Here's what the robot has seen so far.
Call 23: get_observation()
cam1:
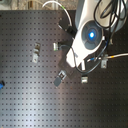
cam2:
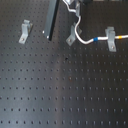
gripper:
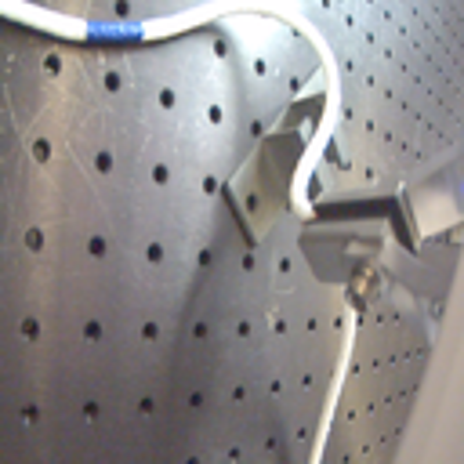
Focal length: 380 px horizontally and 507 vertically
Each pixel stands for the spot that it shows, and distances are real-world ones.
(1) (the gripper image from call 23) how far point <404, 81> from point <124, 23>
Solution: Roughly 22.2 centimetres
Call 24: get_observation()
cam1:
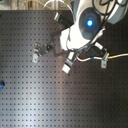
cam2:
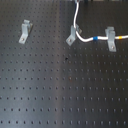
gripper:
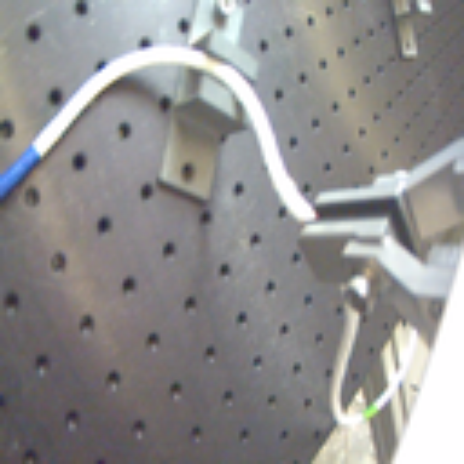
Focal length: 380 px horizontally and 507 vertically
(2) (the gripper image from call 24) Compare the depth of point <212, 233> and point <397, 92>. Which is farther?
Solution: Point <397, 92>
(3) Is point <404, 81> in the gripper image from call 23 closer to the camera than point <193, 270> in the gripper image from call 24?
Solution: No
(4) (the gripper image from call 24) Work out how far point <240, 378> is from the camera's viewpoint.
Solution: Roughly 21.2 centimetres
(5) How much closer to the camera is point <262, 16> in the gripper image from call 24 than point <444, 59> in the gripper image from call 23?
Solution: 10.5 centimetres
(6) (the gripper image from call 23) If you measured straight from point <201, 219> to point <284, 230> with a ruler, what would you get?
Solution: Roughly 5.0 centimetres
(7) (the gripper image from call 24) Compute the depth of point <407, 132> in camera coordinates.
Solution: Roughly 32.1 centimetres
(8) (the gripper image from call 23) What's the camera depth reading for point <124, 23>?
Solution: Roughly 13.6 centimetres
